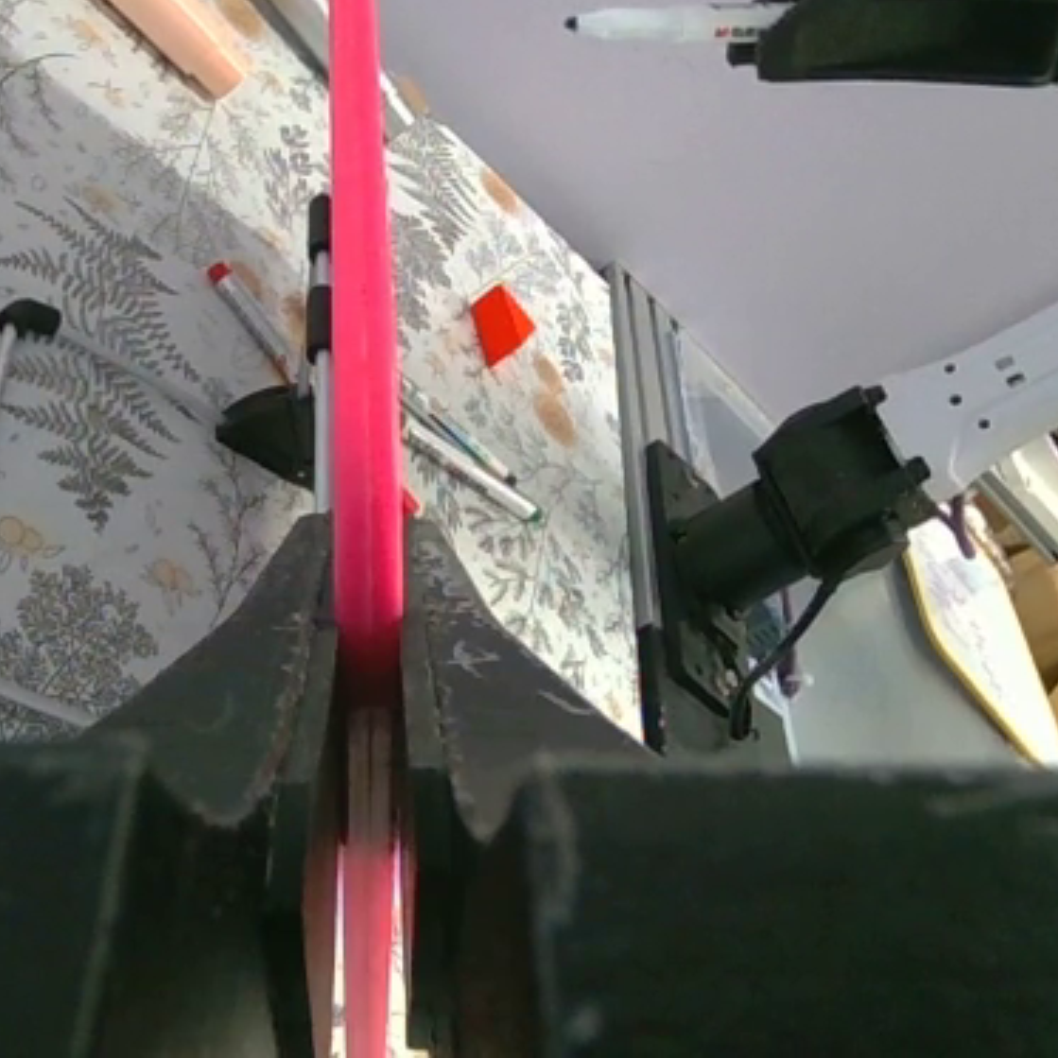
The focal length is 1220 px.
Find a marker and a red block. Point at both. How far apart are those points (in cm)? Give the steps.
Marker: at (702, 21), depth ~ 32.2 cm
Red block: at (500, 321), depth ~ 71.2 cm
Difference across the image ~ 6.0 cm
Depth difference = 71.2 - 32.2 = 39.0 cm
Straight-line distance = sqrt(difference across the image**2 + depth difference**2) = sqrt(6.0**2 + 39.0**2) = 39.5 cm
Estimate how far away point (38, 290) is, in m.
0.458
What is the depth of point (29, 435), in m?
0.414
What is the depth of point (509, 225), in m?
0.856
